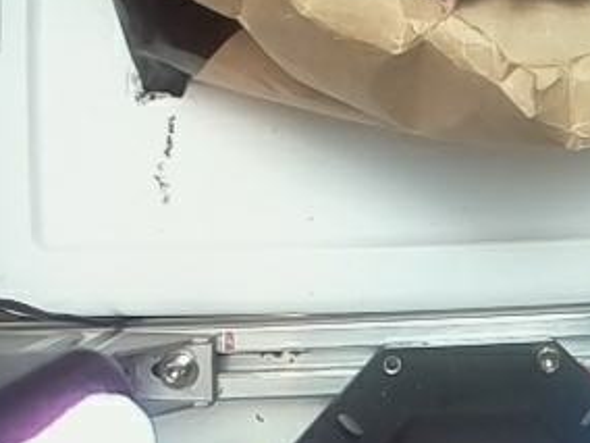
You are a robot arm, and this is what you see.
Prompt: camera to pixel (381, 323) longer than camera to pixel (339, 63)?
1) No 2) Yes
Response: 2

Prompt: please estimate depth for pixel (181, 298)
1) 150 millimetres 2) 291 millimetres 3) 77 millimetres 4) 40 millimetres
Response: 2

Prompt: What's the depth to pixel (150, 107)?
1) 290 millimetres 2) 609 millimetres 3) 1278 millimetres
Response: 1

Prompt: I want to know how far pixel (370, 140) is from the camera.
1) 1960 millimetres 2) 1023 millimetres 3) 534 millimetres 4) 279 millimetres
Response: 4

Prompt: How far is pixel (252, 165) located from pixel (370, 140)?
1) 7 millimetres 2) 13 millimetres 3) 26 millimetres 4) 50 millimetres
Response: 4

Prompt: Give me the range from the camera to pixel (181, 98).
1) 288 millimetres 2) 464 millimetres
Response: 1

